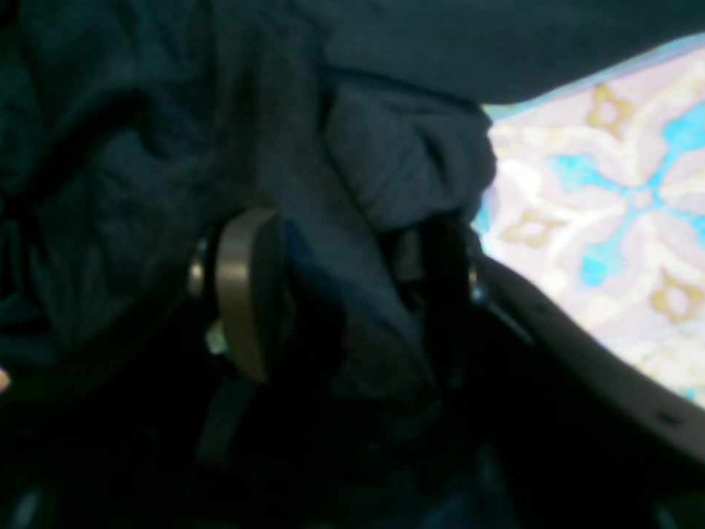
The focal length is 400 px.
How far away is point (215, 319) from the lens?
0.084 meters

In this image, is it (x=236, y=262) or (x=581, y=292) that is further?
(x=581, y=292)

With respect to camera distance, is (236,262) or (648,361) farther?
(648,361)

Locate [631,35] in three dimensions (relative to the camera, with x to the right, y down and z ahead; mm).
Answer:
(87, -71, 126)

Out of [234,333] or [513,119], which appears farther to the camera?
[513,119]

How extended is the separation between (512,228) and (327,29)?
91 millimetres

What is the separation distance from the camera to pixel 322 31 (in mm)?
136

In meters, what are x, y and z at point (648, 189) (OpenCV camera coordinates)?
(0.089, -0.023, 0.122)

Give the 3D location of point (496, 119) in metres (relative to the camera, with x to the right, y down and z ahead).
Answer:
(0.045, -0.046, 0.128)

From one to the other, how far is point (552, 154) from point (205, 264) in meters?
0.113

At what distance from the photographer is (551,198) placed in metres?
0.130

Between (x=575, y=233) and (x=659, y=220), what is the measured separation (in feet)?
0.073

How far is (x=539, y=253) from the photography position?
0.130 meters

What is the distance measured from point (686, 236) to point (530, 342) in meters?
0.085

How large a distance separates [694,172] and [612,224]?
2.6cm

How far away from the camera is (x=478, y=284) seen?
3.18 inches

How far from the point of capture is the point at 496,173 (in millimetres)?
130

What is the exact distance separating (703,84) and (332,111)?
0.363 feet

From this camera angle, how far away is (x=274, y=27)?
0.444 ft

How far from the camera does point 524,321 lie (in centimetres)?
7.1

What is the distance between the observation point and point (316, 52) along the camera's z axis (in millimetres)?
134
